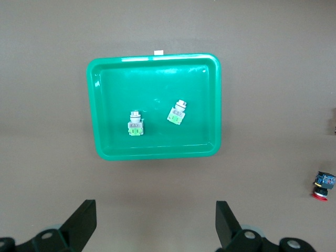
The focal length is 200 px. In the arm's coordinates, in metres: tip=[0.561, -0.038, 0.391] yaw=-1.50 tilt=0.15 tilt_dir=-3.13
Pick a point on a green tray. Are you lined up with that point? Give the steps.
Green tray: at (157, 79)
Going straight down, the gripper lands at: (167, 117)
Error right in the picture ≈ -0.022 m
Error up in the picture ≈ 0.101 m
Picture right, in the arm's axes = (cos(yaw), sin(yaw)) = (cos(-1.50), sin(-1.50)) = (0.071, -0.997)
Picture up, in the arm's axes = (-sin(yaw), cos(yaw)) = (0.997, 0.071)
Move = error right × picture right + error up × picture up = -0.022 × (0.071, -0.997) + 0.101 × (0.997, 0.071) = (0.099, 0.029) m
Goal = tip + move = (0.561, -0.038) + (0.099, 0.029) = (0.660, -0.009) m
Distance to move = √(0.099² + 0.029²) = 0.103 m
Lined up (within 0.02 m)? 0.103 ≥ 0.02, so no
